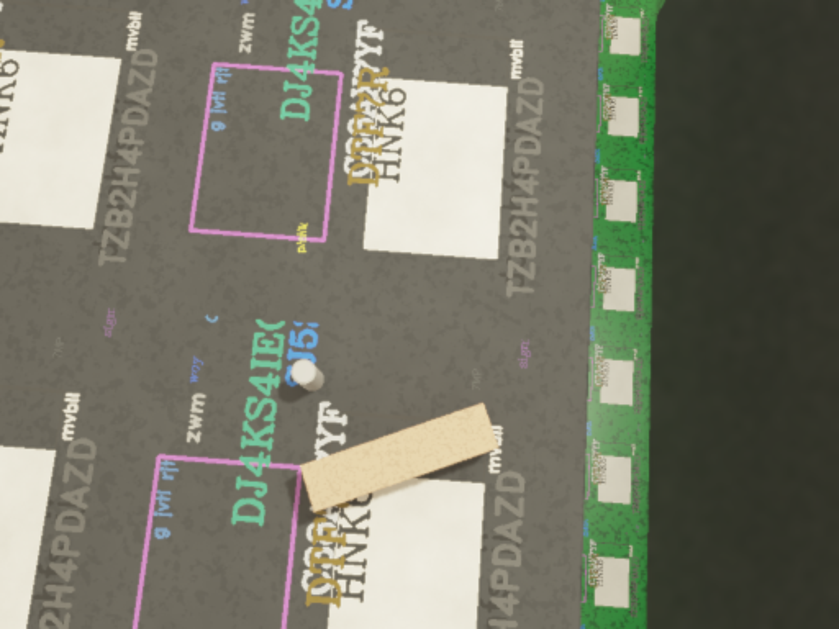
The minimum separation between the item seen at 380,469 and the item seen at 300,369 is 5.5 cm.
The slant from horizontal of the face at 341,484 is 0 deg.
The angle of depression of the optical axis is 79 deg.
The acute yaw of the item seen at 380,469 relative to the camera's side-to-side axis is 19 deg.
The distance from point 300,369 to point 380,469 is 9.4 cm.
